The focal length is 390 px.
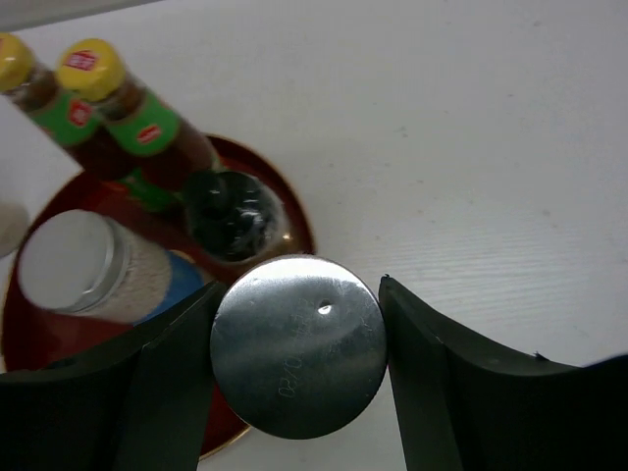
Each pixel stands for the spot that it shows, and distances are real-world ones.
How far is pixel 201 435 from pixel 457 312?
0.247 metres

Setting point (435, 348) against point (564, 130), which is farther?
point (564, 130)

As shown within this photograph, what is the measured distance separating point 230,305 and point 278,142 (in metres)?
0.298

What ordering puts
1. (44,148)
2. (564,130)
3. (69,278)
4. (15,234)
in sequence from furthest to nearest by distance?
(44,148) → (15,234) → (564,130) → (69,278)

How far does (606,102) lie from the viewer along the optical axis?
0.346 m

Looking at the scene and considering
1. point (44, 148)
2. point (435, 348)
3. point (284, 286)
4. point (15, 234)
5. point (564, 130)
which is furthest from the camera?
point (44, 148)

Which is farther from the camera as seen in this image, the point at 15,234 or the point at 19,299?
the point at 15,234

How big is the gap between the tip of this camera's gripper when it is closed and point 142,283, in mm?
131

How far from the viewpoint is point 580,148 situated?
33.7 centimetres

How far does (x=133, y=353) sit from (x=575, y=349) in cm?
32.1

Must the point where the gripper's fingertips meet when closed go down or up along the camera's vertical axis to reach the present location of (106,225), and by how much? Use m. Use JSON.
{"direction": "up", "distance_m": 0.027}

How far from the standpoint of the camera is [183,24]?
18.31 inches

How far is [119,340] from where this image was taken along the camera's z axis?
3.55 inches

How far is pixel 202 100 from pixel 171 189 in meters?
0.178

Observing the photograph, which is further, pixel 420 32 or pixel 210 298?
pixel 420 32

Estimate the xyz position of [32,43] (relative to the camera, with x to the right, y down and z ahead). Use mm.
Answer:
(-371, -256, 500)

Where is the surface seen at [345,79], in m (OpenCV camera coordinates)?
(0.031, -0.165, 0.399)

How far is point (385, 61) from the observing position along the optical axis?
39.9cm

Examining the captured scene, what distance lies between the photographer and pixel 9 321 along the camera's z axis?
0.352 metres

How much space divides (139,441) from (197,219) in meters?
0.179

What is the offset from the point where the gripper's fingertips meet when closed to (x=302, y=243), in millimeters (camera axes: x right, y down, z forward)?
(-6, -15, 185)

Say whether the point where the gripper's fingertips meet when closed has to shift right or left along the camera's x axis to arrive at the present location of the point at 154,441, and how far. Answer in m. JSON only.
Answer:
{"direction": "left", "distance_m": 0.030}

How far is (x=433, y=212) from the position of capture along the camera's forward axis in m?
0.341

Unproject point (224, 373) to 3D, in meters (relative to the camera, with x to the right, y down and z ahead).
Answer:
(-0.027, 0.039, 0.112)

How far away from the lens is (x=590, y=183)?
0.326m

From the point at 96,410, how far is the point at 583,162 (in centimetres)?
39.3

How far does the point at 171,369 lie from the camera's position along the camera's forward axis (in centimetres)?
9.2
